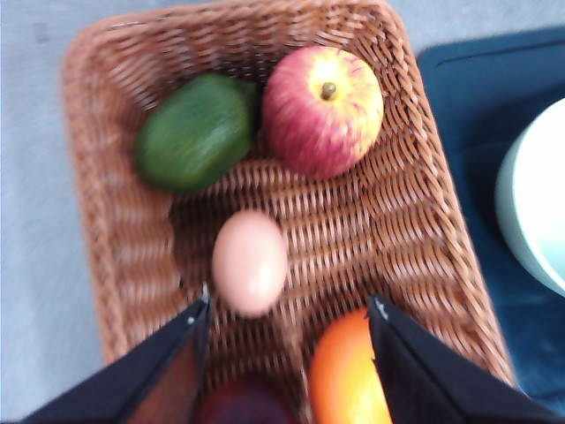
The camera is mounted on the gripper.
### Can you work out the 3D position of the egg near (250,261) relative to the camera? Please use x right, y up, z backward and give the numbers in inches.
-1.0, -1.1, -8.8

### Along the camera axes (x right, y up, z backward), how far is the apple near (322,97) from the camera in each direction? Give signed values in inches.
0.6, 2.4, -8.3

